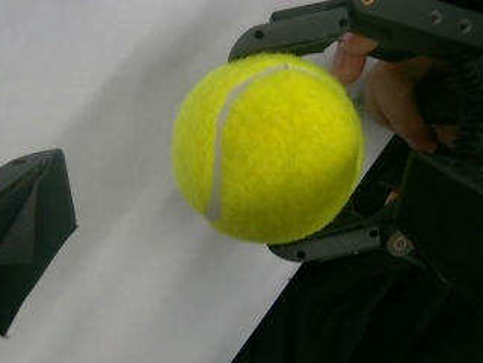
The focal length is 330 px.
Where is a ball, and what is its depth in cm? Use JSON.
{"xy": [269, 147], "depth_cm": 8.8}
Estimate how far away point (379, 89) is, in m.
0.171
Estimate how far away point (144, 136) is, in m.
0.185
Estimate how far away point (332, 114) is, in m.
0.088
